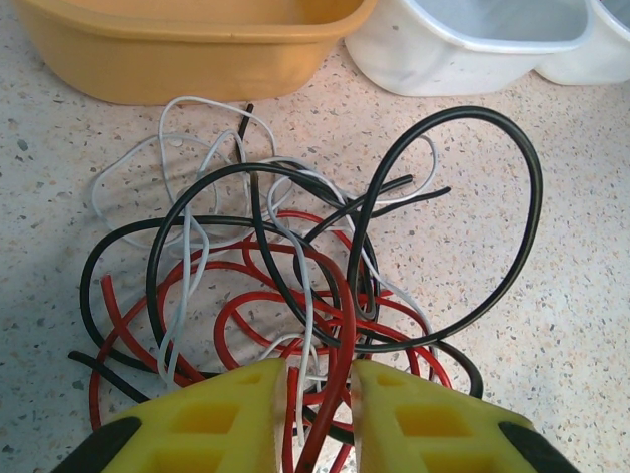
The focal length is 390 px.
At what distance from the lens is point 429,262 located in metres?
0.22

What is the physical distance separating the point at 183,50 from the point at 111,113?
0.203 ft

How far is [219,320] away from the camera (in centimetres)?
16.8

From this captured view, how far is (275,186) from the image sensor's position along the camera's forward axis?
7.94 inches

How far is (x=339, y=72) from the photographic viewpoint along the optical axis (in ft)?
0.80

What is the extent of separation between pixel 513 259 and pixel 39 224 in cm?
25.7

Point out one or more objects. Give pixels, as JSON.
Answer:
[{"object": "red cable", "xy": [253, 295]}, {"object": "black cable", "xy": [524, 251]}, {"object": "white cable", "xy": [184, 98]}]

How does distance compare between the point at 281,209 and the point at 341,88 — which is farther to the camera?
the point at 341,88

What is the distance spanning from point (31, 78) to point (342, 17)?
0.492 feet

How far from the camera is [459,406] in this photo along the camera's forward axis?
0.07 m

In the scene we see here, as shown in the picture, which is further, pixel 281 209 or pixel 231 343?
pixel 281 209

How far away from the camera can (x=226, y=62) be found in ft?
0.54

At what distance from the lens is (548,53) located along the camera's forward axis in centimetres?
22.2

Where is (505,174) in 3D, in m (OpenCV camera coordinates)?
(0.132, -0.043, 0.269)

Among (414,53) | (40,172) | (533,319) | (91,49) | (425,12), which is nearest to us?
(91,49)

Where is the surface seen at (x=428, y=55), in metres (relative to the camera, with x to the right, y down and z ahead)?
(0.061, -0.098, 0.209)

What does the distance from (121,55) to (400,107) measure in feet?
0.55

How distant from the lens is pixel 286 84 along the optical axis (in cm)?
20.2
